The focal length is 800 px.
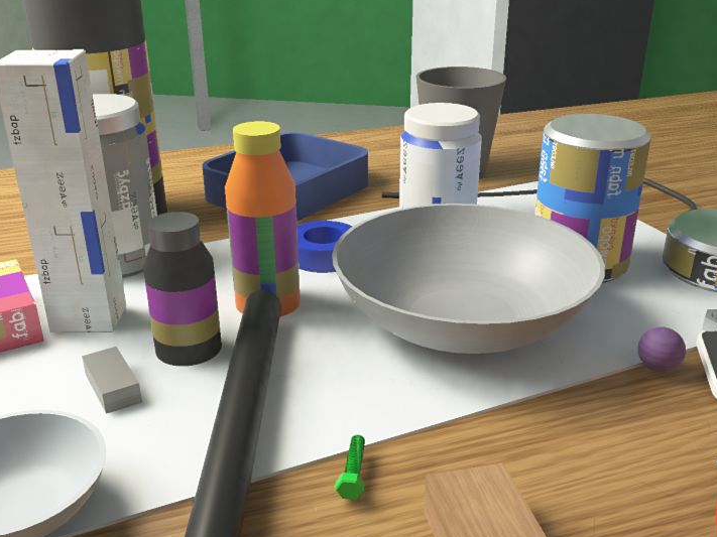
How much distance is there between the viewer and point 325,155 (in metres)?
0.81

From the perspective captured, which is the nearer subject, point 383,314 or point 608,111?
point 383,314

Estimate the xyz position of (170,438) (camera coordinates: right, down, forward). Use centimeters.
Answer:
(-10.3, 9.4, 43.7)

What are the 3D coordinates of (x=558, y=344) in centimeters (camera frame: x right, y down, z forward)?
(13.0, 4.9, 52.2)

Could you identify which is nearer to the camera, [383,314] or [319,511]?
[319,511]

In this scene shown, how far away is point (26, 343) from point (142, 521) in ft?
0.63

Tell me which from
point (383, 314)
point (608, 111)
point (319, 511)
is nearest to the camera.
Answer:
point (319, 511)

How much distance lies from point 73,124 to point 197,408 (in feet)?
0.60

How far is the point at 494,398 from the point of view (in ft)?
1.54

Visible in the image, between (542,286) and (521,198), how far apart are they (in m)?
0.20

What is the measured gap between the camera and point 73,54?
47.4 cm

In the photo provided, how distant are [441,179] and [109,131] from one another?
0.833 ft

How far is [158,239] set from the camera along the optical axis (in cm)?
46.9

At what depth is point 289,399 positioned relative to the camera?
1.539 ft

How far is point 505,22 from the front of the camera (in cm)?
189.6

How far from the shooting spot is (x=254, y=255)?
1.738 ft

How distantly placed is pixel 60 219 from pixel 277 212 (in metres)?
0.14

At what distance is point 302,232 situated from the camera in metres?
0.64

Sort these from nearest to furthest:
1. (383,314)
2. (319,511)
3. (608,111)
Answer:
(319,511), (383,314), (608,111)

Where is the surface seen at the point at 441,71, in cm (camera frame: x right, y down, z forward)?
(8.3, -19.8, 80.4)

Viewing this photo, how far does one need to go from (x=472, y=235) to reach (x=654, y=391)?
0.600 feet

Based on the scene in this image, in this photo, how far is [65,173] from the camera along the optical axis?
0.48 metres
